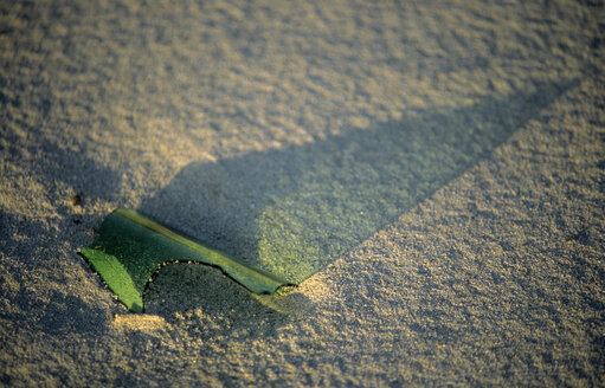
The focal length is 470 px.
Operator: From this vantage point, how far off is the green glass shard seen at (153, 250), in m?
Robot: 0.147 meters.
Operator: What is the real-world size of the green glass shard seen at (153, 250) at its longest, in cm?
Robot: 6.5 centimeters.
